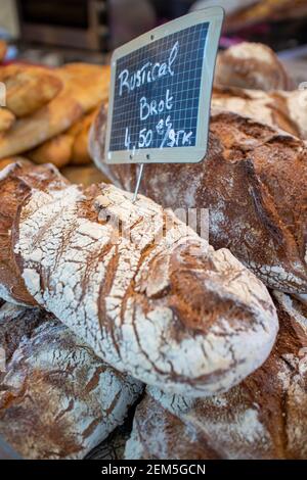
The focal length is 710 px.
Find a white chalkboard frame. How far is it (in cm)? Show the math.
Location: (204, 93)
Endpoints: (148, 162), (202, 9)
Size in the image = √((202 - 148)² + (162 - 9)²) = 162 px
True size ≈ 15.5 cm
Depth = focal length × true size / size in the image = 710 × 15.5 / 162 = 67.9 cm
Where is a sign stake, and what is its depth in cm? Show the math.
Location: (138, 182)
Endpoints: (133, 202), (142, 163)
Size in the image = √((142 - 133)² + (202 - 163)²) = 40 px
True size ≈ 4.1 cm
Depth = focal length × true size / size in the image = 710 × 4.1 / 40 = 72.8 cm
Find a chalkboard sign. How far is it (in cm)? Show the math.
Location: (163, 91)
Endpoints: (130, 162), (198, 11)
Size in the image = √((198 - 130)² + (162 - 11)²) = 166 px
True size ≈ 16.4 cm
Depth = focal length × true size / size in the image = 710 × 16.4 / 166 = 70.1 cm
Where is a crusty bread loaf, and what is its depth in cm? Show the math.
Location: (251, 68)
Endpoints: (217, 61), (288, 76)
Size in the image = √((288 - 217)² + (76 - 61)²) = 73 px
True size ≈ 11.2 cm
Depth = focal length × true size / size in the image = 710 × 11.2 / 73 = 108.9 cm
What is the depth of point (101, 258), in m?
0.642
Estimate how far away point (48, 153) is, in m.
1.011
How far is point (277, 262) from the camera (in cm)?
71.6
